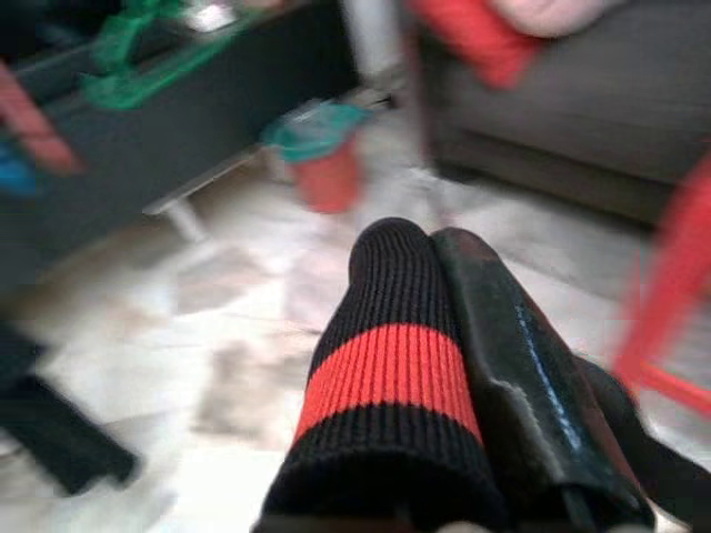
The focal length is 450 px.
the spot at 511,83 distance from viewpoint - 98 cm
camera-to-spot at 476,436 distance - 8 cm
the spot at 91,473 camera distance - 79 cm
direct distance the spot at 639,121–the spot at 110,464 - 114 cm
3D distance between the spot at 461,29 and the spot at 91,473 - 111 cm
